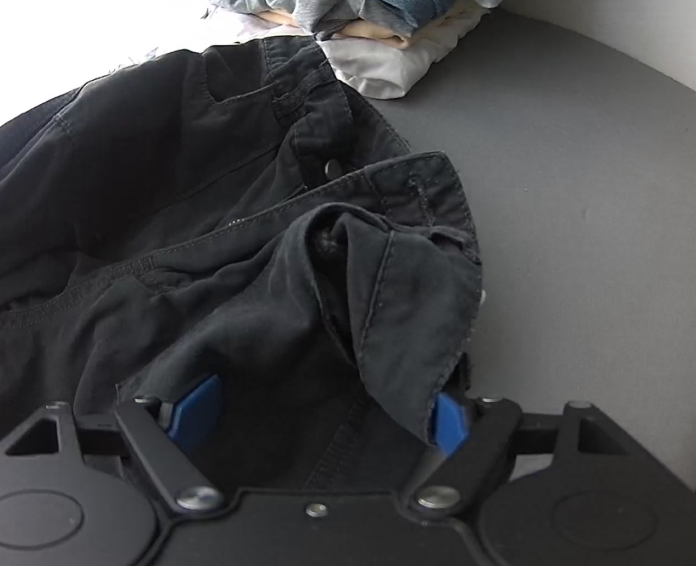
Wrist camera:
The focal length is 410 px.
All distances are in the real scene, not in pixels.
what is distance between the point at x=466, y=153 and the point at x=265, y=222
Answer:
Somewhere around 15.3 centimeters.
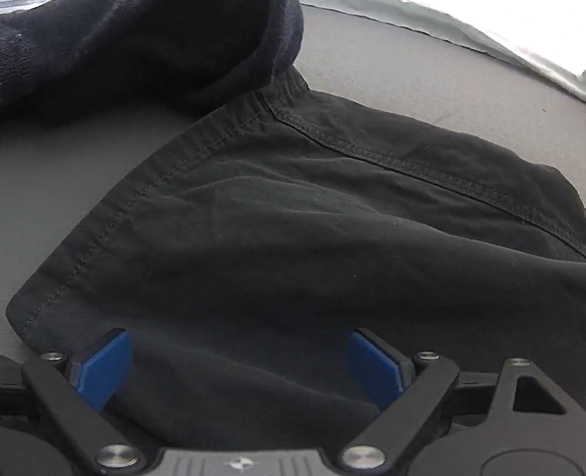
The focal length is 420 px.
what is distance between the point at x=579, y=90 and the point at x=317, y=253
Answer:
Somewhere around 41.0 centimeters.
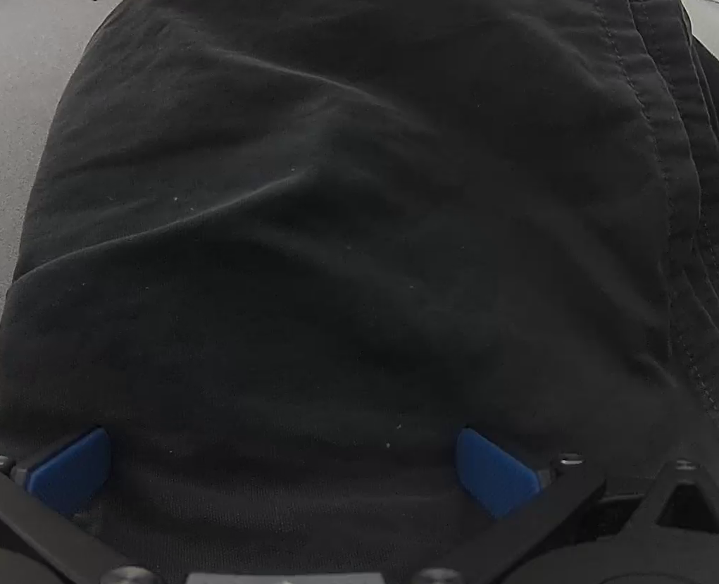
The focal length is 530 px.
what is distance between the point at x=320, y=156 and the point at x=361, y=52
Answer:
Somewhere around 5.0 centimeters.
